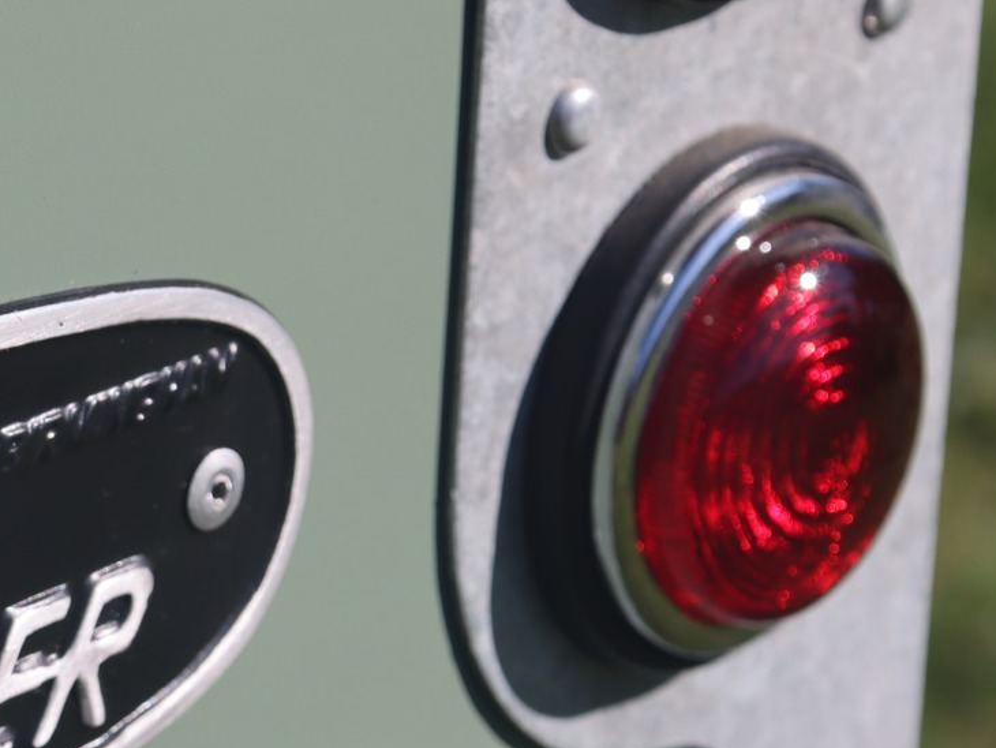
Report the longest visible dimension of the red lens at x=778, y=425. Round it.
Based on the photo, the length of the red lens at x=778, y=425 is estimated at 6 centimetres.

The chrome ring at x=650, y=358 length? Round it.
The true length of the chrome ring at x=650, y=358, not its pixel size, is 6 centimetres.

From the camera, how far is the chrome ring at x=650, y=358? Round it.
In camera coordinates, the chrome ring at x=650, y=358 has a depth of 71 centimetres.

